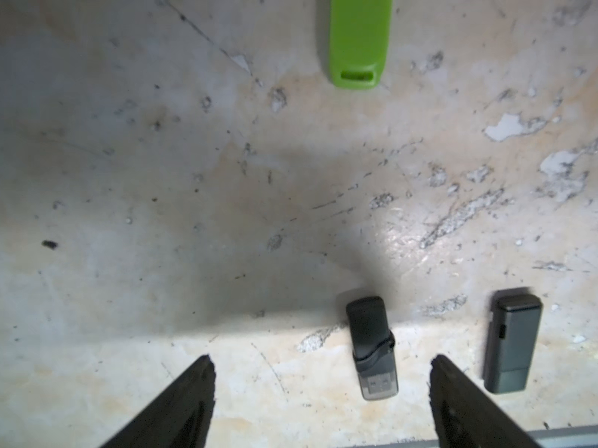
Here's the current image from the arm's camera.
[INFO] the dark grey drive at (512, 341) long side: 2.1 in.
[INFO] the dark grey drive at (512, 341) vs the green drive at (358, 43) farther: The dark grey drive.
